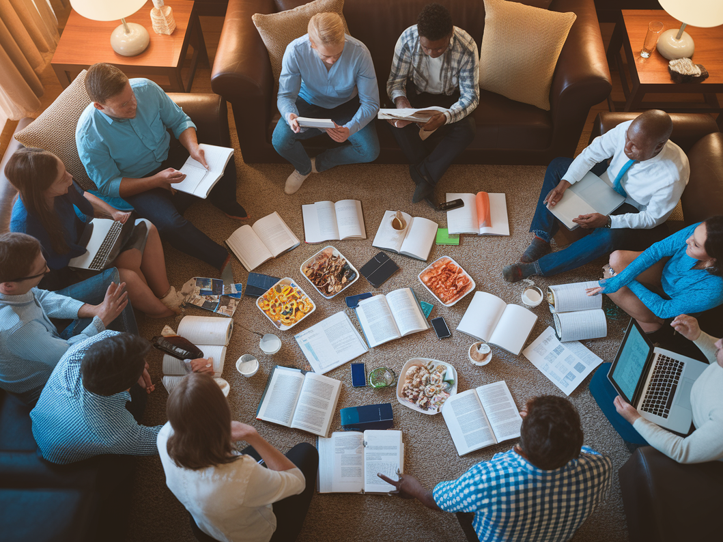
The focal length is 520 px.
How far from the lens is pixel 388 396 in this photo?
8.89 feet

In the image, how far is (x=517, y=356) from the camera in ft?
9.24

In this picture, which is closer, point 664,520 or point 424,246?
point 664,520

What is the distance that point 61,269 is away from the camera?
2579 mm

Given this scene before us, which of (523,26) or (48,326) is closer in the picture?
(48,326)

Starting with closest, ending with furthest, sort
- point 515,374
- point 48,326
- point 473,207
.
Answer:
point 48,326 < point 515,374 < point 473,207

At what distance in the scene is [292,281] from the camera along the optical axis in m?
3.02

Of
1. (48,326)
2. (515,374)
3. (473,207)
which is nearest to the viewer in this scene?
(48,326)

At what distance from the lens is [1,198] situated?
264 centimetres

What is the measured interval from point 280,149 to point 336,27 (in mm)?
858

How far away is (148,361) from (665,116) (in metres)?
2.93

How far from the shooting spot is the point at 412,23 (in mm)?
3226

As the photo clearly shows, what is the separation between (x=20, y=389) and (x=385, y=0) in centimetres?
285

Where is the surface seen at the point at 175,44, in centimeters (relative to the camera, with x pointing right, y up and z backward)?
(-122, 149, -342)

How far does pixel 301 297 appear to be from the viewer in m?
2.97

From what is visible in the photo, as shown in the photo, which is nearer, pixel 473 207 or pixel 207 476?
pixel 207 476

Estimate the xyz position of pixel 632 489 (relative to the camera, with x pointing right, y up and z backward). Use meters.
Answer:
(1.17, -0.94, -2.19)

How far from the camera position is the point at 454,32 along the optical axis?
116 inches

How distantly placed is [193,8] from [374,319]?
2543mm

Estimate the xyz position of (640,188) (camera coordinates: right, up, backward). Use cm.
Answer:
(149, 44, -271)

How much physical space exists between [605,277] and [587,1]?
69.6 inches

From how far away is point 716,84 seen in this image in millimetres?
3207

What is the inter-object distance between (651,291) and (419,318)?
122cm
